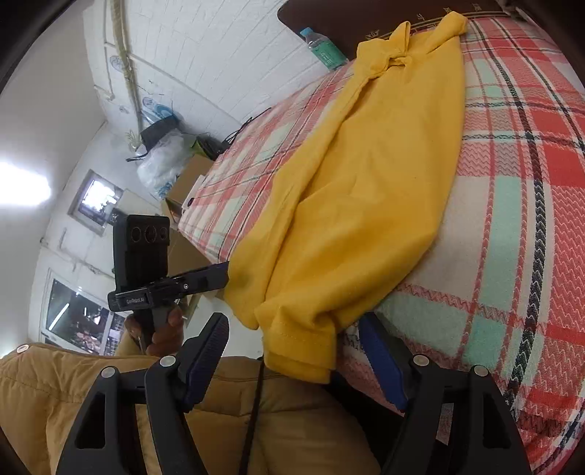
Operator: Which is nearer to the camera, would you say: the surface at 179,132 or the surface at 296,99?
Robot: The surface at 296,99
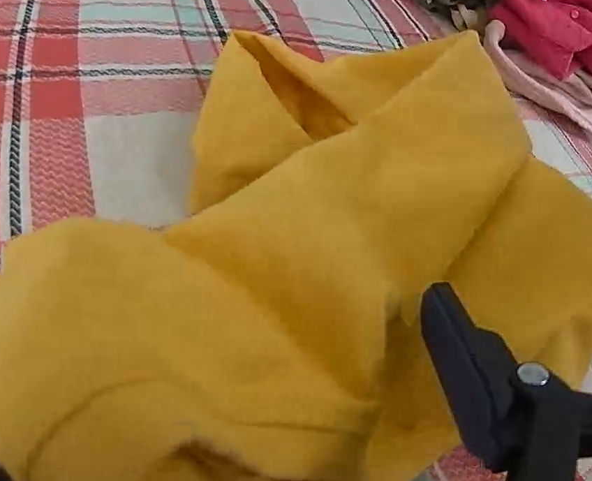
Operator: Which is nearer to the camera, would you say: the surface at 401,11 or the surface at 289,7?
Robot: The surface at 289,7
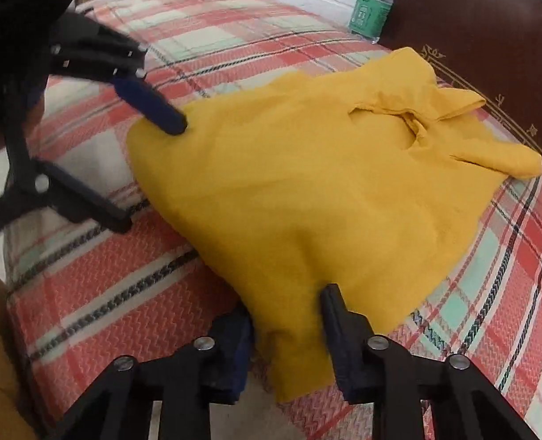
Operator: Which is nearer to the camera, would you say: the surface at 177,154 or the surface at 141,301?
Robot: The surface at 141,301
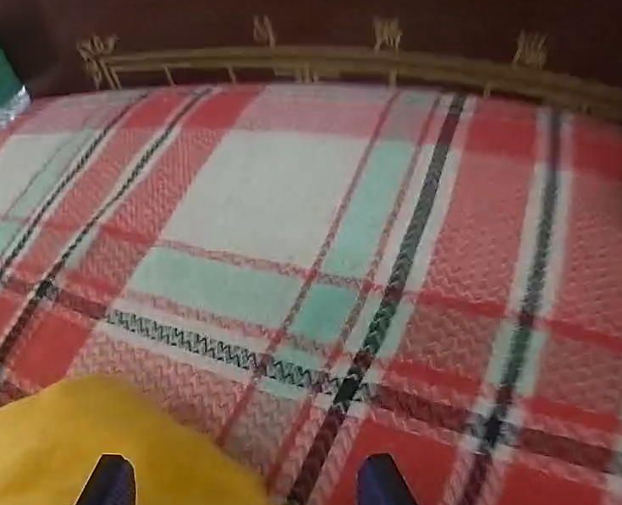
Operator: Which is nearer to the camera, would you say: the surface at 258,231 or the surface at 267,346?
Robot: The surface at 267,346
